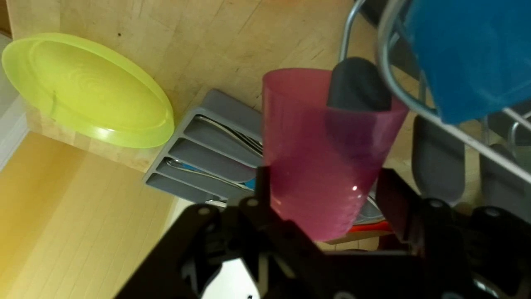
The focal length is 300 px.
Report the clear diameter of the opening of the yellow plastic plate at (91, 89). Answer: 17.9 centimeters
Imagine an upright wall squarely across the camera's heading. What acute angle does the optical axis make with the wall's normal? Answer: 32 degrees
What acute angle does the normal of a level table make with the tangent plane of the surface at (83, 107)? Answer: 86 degrees
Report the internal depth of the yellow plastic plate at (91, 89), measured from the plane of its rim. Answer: 2.0 centimeters
